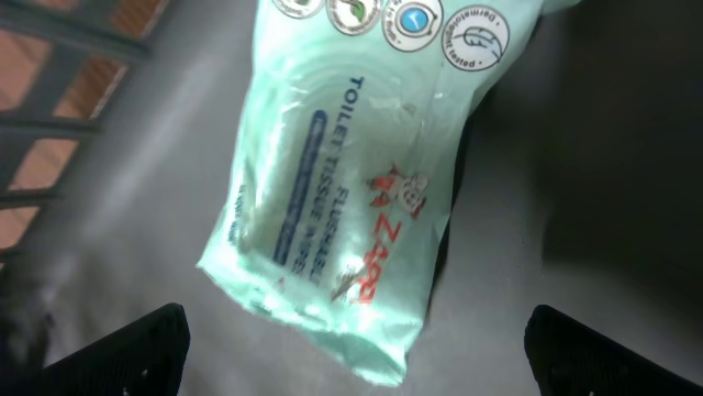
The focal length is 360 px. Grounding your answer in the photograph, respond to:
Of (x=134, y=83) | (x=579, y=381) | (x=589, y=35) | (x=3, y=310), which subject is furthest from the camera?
(x=3, y=310)

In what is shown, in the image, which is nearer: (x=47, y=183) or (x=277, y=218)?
(x=277, y=218)

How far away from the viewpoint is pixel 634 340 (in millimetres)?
107

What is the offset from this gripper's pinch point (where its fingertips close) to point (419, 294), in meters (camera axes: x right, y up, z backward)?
(0.020, 0.005, -0.012)

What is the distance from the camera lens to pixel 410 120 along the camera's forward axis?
0.089 metres

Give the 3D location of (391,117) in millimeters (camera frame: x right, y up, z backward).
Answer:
(9, 20, -88)

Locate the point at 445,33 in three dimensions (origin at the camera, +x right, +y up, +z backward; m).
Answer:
(0.021, 0.038, -0.081)

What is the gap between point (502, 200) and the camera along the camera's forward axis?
0.362 feet

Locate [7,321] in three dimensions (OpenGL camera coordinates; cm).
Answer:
(-16.7, -5.9, -17.0)

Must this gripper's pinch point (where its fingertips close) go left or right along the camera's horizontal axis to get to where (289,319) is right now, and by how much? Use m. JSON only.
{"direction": "left", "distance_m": 0.020}

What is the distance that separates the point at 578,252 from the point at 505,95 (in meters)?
0.053

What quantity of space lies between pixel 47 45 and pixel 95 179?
0.061 meters

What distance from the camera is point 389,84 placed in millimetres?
86

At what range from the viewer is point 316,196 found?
95 mm

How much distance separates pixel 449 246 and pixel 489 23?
67 mm

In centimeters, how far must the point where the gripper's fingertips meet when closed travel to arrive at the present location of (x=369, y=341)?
1.8

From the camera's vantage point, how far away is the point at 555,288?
0.364 ft

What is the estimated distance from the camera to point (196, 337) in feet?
0.506

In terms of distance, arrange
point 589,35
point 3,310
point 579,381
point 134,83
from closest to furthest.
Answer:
point 579,381 < point 589,35 < point 134,83 < point 3,310

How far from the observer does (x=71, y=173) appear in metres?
0.136

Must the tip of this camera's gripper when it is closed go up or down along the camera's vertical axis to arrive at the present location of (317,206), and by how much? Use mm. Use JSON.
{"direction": "up", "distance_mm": 32}

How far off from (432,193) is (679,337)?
8.6 cm

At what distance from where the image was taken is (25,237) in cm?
14.7

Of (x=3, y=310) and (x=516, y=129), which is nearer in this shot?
(x=516, y=129)

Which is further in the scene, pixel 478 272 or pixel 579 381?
pixel 478 272

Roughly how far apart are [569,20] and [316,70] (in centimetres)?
7.2

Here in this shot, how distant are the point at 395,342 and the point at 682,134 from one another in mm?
99
